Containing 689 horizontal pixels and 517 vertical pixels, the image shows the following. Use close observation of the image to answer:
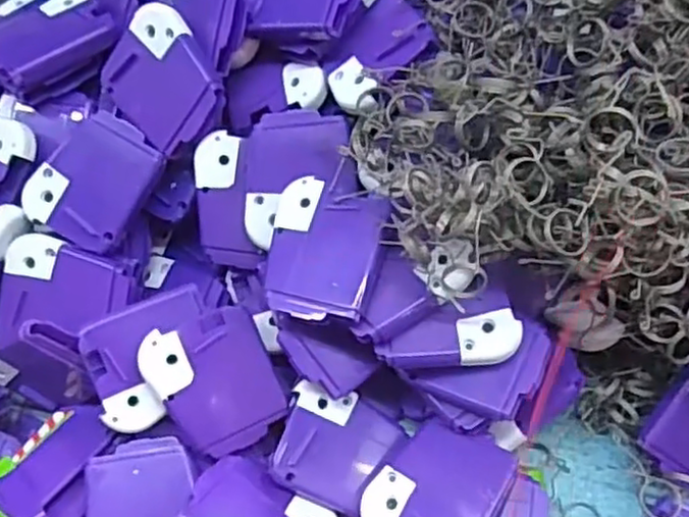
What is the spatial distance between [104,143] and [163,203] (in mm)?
39

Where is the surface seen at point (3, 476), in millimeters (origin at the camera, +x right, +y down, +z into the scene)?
(-153, 98, 322)

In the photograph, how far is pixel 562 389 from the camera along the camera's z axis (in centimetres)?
31.5

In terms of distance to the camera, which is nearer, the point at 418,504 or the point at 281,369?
the point at 418,504

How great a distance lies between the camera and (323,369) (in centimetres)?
31.5

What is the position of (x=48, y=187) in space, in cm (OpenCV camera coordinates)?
(-14.0, -3.4, 34.1)

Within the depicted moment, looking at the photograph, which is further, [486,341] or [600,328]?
[600,328]

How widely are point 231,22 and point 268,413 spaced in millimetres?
181

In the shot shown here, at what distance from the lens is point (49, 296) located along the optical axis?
0.336 meters

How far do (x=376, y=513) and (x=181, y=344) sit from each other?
0.367ft

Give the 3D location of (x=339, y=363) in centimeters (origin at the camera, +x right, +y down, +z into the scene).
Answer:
(-0.2, 4.7, 31.7)

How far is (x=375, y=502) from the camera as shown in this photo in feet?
1.004

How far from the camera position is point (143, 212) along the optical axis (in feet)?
1.159

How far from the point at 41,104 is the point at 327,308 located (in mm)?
188

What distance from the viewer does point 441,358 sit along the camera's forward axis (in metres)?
0.298

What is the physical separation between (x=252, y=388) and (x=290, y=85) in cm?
14.4

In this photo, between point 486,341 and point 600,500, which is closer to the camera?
point 486,341

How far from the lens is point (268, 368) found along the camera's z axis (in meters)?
0.326

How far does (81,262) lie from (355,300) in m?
0.137

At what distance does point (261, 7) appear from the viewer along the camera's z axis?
331 mm

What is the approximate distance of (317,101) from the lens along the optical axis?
33.6 cm
